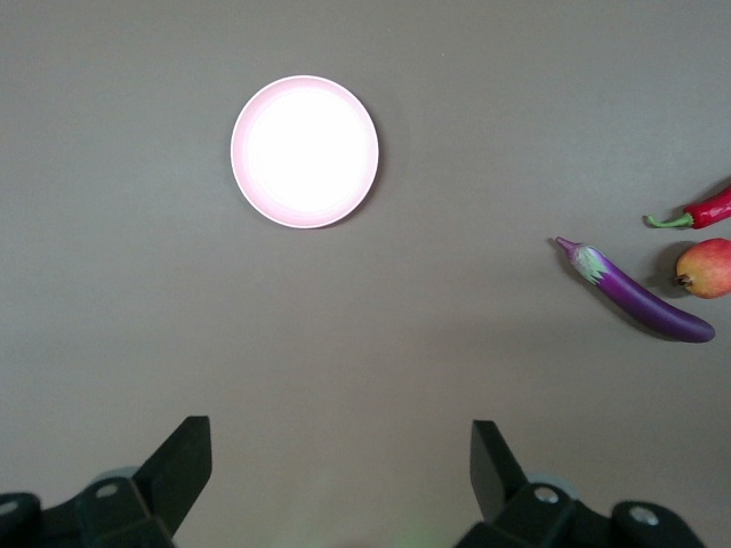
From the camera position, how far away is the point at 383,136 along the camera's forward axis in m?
0.606

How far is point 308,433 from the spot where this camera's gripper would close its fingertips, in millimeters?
539

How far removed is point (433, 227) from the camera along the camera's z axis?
2.032 feet

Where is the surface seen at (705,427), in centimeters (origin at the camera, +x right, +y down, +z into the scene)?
(48.9, 21.6, 63.8)

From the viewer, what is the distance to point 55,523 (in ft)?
0.329

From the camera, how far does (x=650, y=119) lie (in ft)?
1.926

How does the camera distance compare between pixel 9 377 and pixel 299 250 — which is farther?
pixel 9 377

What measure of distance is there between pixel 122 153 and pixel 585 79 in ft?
2.120

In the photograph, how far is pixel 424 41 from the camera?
23.15 inches

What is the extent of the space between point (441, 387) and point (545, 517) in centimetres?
56.6

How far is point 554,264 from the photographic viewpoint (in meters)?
0.619

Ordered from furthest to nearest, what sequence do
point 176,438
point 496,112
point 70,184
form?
1. point 70,184
2. point 496,112
3. point 176,438

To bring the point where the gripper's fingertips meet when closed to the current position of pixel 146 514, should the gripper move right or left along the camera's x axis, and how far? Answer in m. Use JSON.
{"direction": "left", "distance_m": 0.036}

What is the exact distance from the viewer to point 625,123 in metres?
0.590

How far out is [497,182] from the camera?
0.607 meters

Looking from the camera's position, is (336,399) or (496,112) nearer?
(496,112)

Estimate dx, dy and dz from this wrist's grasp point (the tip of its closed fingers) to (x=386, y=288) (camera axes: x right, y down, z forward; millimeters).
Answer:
(35, -49, 469)

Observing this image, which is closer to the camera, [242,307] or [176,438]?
[176,438]

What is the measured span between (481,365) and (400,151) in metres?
0.326

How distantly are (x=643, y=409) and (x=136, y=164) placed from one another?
2.666ft

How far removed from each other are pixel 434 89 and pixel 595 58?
21.5 centimetres

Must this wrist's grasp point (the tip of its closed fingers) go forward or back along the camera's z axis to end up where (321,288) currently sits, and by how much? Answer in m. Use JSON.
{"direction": "forward", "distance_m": 0.474}

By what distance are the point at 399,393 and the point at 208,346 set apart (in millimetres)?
292

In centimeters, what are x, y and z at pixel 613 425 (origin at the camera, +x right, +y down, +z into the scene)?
(35.9, 21.5, 64.4)

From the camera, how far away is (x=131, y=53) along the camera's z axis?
60.7 cm

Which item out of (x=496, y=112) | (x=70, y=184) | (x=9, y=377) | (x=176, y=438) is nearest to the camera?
(x=176, y=438)

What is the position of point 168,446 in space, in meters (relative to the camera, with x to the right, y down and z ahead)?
(-0.058, 0.049, 0.127)
